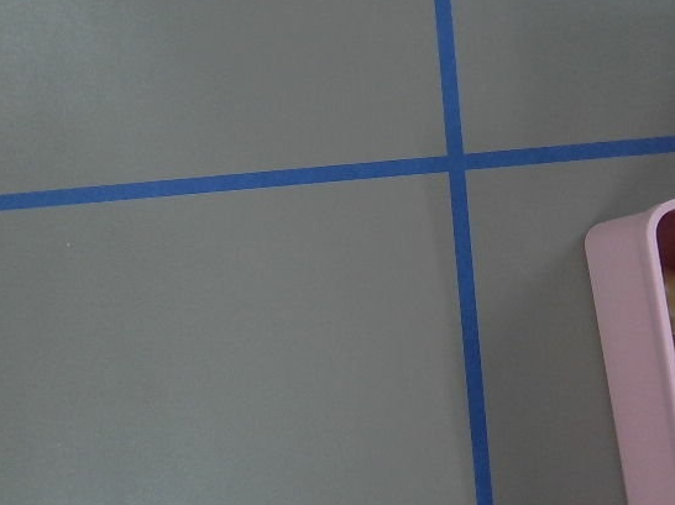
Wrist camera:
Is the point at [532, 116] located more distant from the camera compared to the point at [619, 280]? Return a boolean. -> true
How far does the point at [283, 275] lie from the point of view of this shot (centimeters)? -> approximately 35.8 centimeters
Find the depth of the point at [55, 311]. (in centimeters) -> approximately 36.6 centimeters
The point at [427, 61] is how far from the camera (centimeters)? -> approximately 35.1 centimeters
